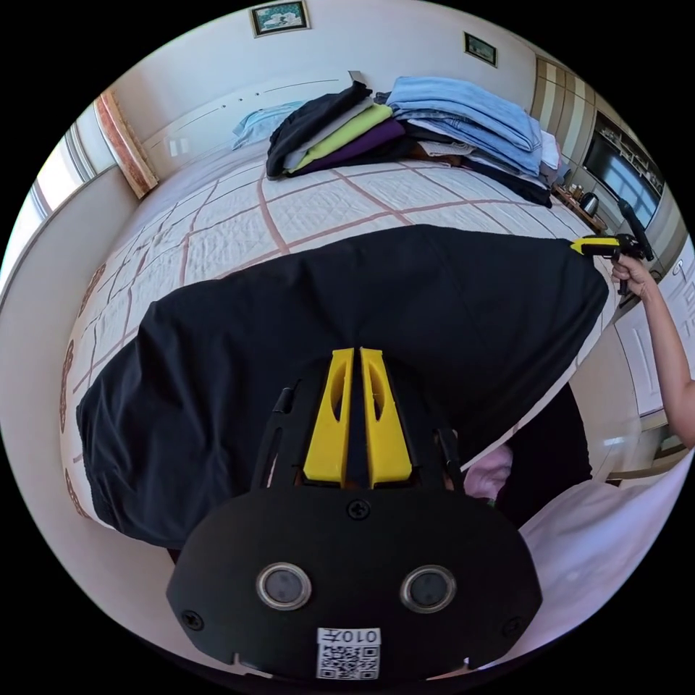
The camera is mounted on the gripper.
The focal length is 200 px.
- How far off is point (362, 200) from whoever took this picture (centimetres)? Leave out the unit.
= 38.1
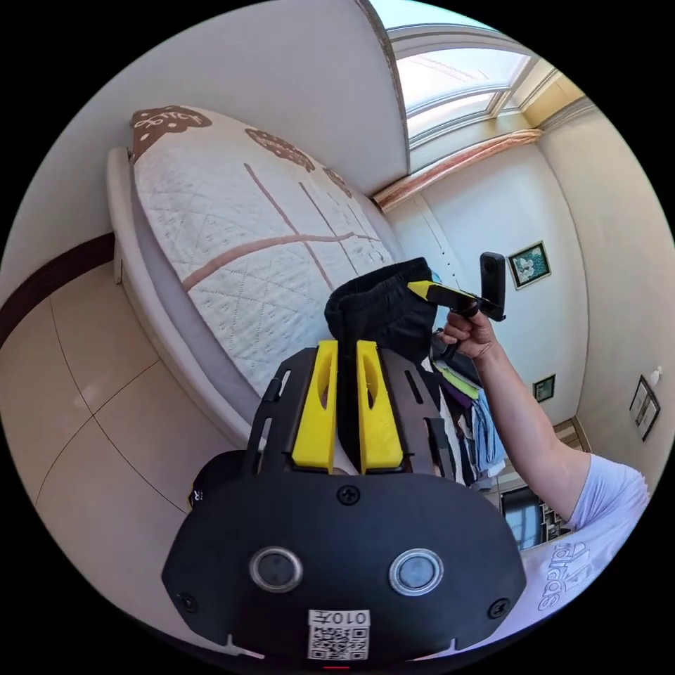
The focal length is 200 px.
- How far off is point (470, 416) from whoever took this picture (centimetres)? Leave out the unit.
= 106.7
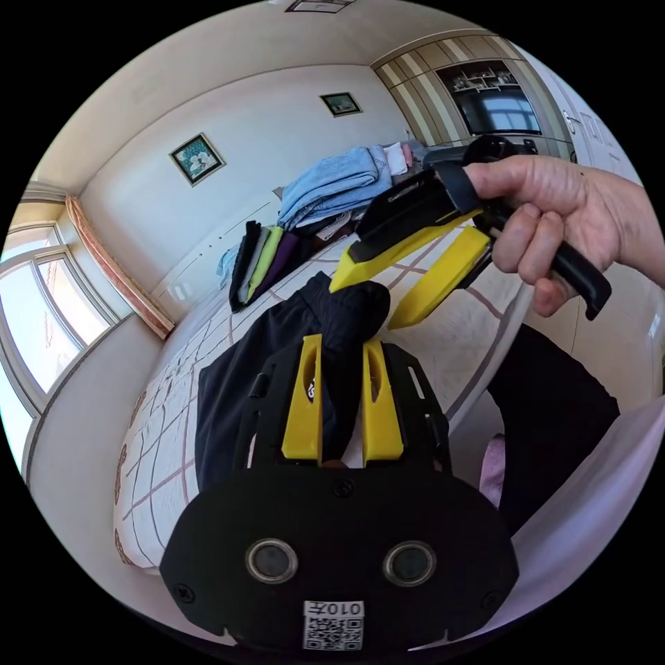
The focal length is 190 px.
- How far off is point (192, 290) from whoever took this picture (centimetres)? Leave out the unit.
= 228.7
